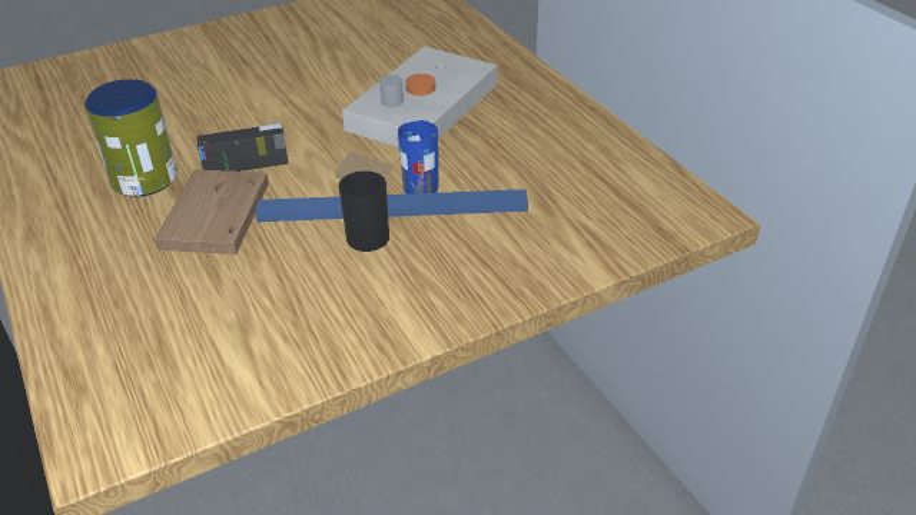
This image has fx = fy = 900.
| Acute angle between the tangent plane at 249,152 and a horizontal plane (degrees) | 90 degrees |
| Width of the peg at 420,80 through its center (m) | 0.04 meters |
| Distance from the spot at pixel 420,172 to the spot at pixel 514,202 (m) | 0.11 meters |
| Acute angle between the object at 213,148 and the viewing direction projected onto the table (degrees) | 76 degrees |
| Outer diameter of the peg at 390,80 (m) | 0.03 meters |
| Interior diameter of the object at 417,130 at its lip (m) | 0.04 meters |
